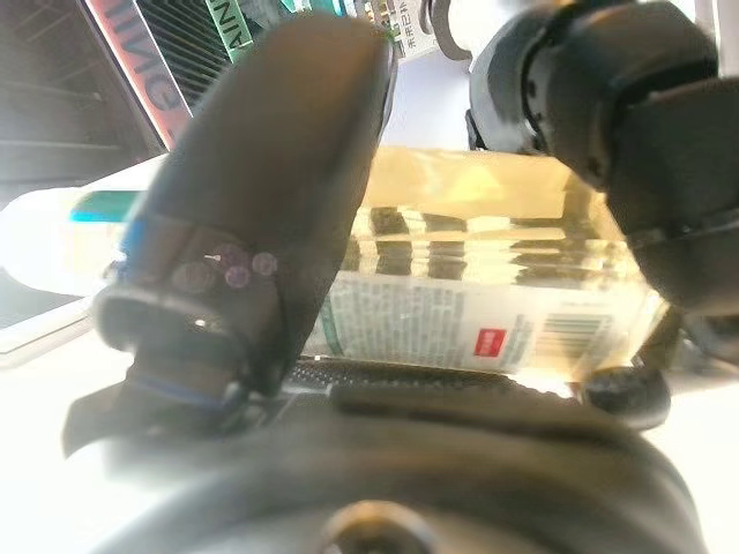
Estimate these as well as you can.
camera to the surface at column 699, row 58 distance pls Around 7.3 cm.
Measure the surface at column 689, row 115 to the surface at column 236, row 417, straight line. The distance is about 10.5 cm.
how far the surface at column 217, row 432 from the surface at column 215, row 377 roughly 0.9 cm
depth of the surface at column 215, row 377 About 5.8 cm.
